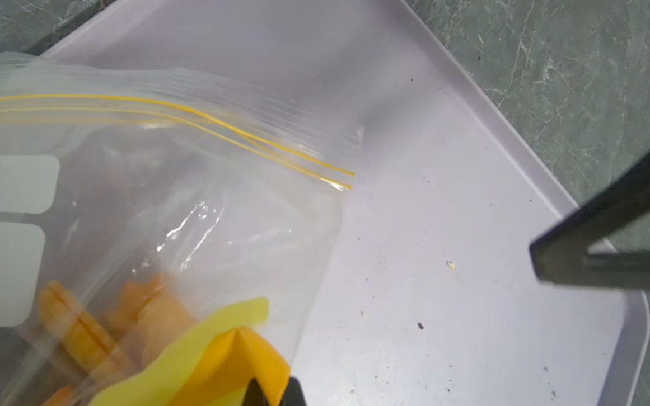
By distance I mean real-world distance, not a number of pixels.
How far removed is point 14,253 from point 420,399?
0.709 feet

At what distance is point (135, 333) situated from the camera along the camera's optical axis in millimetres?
150

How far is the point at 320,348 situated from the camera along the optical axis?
0.658 feet

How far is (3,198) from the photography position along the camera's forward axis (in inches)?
5.67

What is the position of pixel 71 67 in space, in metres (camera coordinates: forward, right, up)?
(0.163, -0.121, 0.061)

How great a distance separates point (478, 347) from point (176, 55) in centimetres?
23.8

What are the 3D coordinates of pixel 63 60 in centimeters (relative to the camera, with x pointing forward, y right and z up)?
(16.2, -12.5, 6.4)

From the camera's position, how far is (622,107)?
371 millimetres

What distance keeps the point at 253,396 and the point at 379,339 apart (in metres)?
0.143

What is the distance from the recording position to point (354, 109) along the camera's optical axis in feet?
0.770

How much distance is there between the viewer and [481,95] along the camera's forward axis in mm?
276

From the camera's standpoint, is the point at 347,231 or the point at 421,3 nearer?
the point at 347,231

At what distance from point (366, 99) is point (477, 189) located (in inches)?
3.78

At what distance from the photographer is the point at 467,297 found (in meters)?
0.251

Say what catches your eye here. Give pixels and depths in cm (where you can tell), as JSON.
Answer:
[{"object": "clear ziploc bag", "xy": [135, 189]}, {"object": "tray", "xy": [454, 141], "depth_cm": 26.7}]

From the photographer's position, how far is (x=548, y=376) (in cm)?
27.0

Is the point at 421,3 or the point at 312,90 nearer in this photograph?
the point at 312,90

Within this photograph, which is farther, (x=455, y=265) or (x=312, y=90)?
(x=455, y=265)
